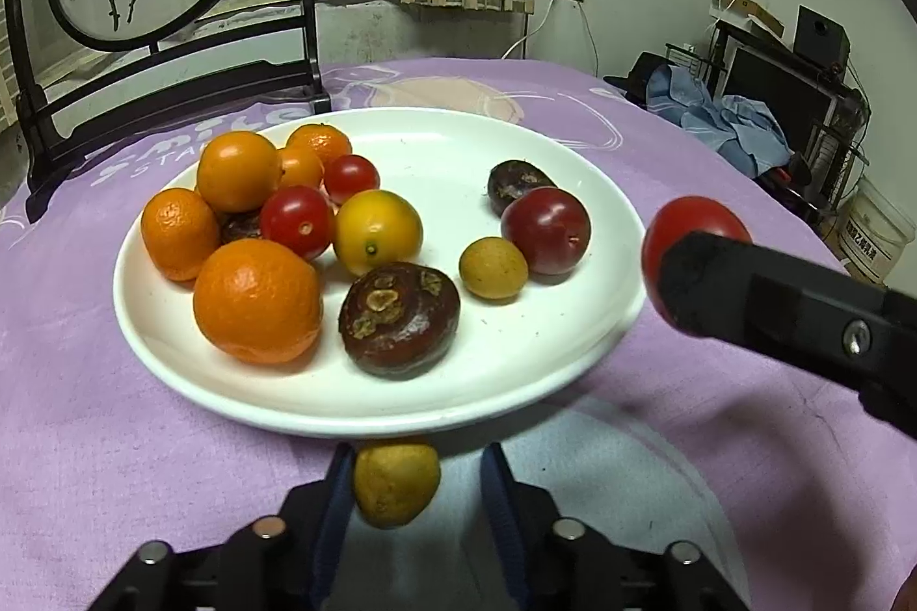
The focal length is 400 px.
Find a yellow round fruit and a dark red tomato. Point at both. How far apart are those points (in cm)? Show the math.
Yellow round fruit: pixel (376, 224), depth ≈ 14.5 cm
Dark red tomato: pixel (296, 218), depth ≈ 13.2 cm
Gap in the image plane ≈ 2.8 cm
Depth gap = 14.5 - 13.2 = 1.3 cm
Straight-line distance = √(gap in the image plane² + depth gap²) = √(2.8² + 1.3²) = 3.1 cm
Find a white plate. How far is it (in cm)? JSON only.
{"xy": [513, 353], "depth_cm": 14.5}
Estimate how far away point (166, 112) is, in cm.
31.7
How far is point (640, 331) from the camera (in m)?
0.165
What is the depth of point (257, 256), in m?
0.115
